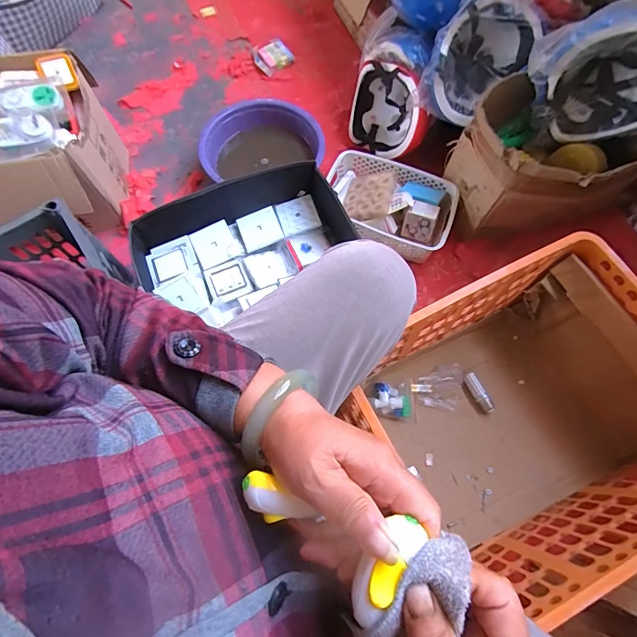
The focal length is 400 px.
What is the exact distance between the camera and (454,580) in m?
0.193

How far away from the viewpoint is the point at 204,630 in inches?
7.26

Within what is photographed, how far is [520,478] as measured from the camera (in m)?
0.759

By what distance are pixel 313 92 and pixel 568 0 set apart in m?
0.619

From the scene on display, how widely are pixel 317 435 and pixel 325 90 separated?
3.850 feet

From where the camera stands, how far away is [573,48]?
2.197 ft

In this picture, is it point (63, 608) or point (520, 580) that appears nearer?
point (63, 608)

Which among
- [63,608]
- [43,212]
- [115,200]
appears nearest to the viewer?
[63,608]

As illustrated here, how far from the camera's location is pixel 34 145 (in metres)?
0.735

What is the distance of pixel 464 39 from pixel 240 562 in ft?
3.358

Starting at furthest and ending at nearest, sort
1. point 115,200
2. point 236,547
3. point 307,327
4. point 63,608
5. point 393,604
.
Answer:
1. point 115,200
2. point 307,327
3. point 236,547
4. point 393,604
5. point 63,608

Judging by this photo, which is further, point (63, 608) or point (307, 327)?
point (307, 327)

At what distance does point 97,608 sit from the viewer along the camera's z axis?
0.155 m

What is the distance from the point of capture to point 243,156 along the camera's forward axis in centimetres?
101.2

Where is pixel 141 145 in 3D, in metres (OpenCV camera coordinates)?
(-0.506, -0.495, 1.129)

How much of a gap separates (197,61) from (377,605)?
55.52 inches

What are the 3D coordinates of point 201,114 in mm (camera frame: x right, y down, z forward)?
(-336, -584, 1133)

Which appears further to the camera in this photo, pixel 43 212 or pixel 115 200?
pixel 115 200

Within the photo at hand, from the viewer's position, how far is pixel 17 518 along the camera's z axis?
0.159 metres

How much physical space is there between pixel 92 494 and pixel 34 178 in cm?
80.6

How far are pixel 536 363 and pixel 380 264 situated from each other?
59.8 centimetres

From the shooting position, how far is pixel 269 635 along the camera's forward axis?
21.1 cm

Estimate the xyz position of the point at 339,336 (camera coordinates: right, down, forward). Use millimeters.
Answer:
(22, 19, 418)
